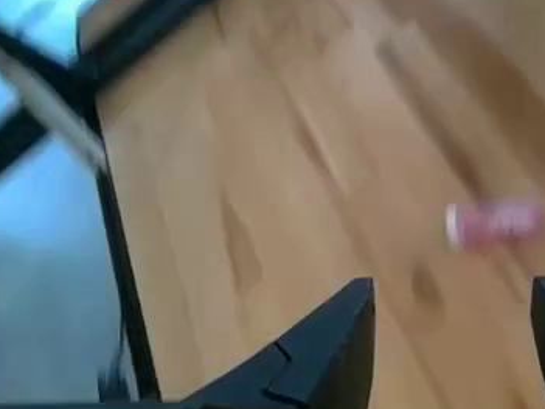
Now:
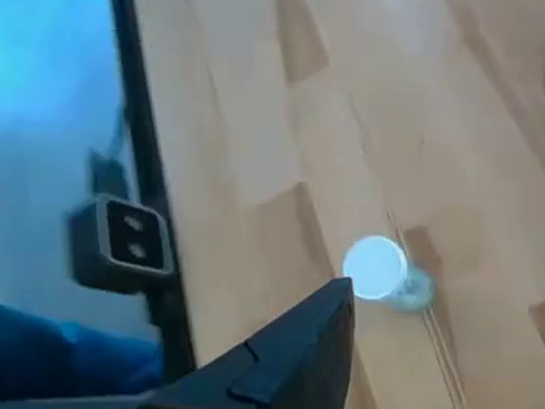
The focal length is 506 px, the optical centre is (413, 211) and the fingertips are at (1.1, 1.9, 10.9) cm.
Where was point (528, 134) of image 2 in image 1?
[403, 328]
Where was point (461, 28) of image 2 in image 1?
[353, 239]
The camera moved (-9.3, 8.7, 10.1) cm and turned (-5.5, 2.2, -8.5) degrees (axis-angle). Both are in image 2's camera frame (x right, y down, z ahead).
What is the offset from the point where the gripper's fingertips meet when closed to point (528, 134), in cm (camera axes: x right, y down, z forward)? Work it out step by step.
Same point in image 1: (403, 328)
Lens distortion: small
Corrected for the turn = (403, 328) rotated by (5.5, -2.2, 8.5) degrees = (371, 274)
Disparity in x = 371 − 528 = -157 px
Pixels from centre = 371 − 413 = -42 px
Depth = (focal length × move right − pixels from centre × move ahead) ÷ disparity = (506 × (-9.3) − (-42) × 10.1) ÷ (-157) = (-4705.8 − (-424.2)) ÷ (-157) = -4281.6 ÷ (-157) = 27.3 cm
Right of the camera = (x − centre x) × depth ÷ focal length = (528 − 413) × 27.3 ÷ 506 = 6.2 cm
Down from the camera = (y − centre y) × depth ÷ focal length = (134 − 211) × 27.3 ÷ 506 = -4.2 cm
Offset = (right, down, depth) − fingertips = (6.2, -4.2, 27.3) − (1.1, 1.9, 10.9) = (5.1, -6.1, 16.4) cm
Is that point where the fingertips would close? no
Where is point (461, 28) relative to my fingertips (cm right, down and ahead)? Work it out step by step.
Same point in image 1: (353, 239)
Lens distortion: small
Corrected for the turn = (353, 239) rotated by (5.5, -2.2, 8.5) degrees = (333, 180)
Disparity in y = 180 − 28 = 152 px
Pixels from centre = 180 − 211 = -31 px
Depth = (focal length × move down − pixels from centre × move ahead) ÷ disparity = (506 × 8.7 − (-31) × 10.1) ÷ 152 = (4402.2 − (-313.1)) ÷ 152 = 4715.3 ÷ 152 = 31.0 cm
Right of the camera = (x − centre x) × depth ÷ focal length = (461 − 413) × 31.0 ÷ 506 = 2.9 cm
Down from the camera = (y − centre y) × depth ÷ focal length = (28 − 211) × 31.0 ÷ 506 = -11.2 cm
Offset = (right, down, depth) − fingertips = (2.9, -11.2, 31.0) − (1.1, 1.9, 10.9) = (1.8, -13.1, 20.1) cm
Is that point where the fingertips would close? no
